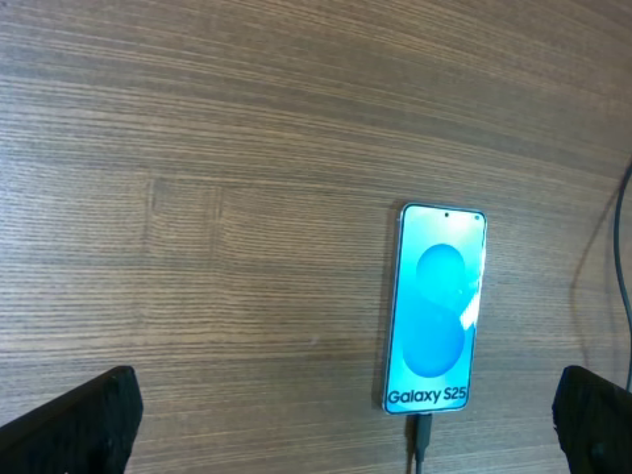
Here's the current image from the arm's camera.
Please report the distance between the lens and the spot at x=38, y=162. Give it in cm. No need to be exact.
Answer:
23cm, roughly.
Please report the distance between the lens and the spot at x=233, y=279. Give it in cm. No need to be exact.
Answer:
26cm, roughly.
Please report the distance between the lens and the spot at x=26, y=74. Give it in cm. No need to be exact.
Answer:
23cm, roughly.
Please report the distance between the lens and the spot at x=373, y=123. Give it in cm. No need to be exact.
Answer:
28cm, roughly.
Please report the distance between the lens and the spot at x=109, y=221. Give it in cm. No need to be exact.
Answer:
24cm, roughly.
